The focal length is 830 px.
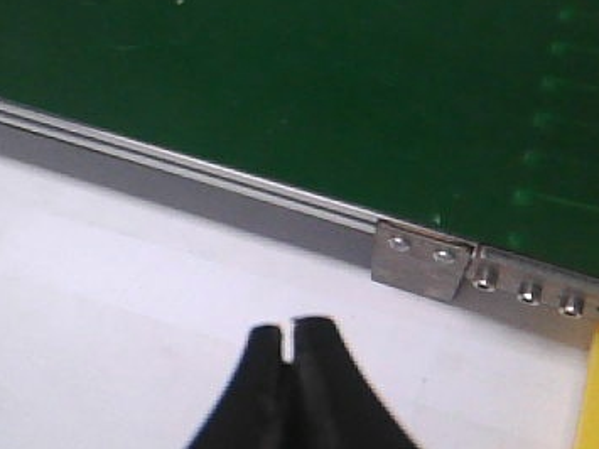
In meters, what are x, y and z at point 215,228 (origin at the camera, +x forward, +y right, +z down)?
(0.354, -0.036, 0.002)

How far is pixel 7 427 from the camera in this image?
0.331 metres

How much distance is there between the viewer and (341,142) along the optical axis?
28.9 centimetres

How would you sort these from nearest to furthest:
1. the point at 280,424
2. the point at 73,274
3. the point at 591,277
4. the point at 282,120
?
the point at 280,424
the point at 591,277
the point at 282,120
the point at 73,274

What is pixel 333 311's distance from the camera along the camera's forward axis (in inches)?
13.47

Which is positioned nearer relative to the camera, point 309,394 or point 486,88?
point 309,394

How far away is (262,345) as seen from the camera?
0.347 ft

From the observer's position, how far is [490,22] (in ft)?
0.988

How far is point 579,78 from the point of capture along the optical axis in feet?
0.960

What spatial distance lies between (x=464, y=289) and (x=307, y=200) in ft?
0.299

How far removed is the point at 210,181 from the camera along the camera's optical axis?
297 mm

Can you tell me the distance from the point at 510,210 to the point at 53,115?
6.44 inches

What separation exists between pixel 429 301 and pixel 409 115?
0.087 m

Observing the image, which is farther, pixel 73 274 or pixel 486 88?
pixel 73 274

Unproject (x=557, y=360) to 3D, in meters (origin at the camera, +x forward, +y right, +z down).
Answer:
(0.333, 0.101, 0.053)

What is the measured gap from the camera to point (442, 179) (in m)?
0.283

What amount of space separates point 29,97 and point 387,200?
5.29 inches

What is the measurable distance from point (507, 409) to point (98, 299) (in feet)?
0.552

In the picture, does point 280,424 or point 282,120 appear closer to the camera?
point 280,424

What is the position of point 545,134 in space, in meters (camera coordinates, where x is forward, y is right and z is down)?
(0.287, 0.085, -0.031)

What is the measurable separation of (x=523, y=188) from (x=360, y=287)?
90 millimetres

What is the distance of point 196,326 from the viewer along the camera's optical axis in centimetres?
34.2

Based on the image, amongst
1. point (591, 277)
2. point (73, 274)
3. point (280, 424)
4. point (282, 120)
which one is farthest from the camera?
point (73, 274)
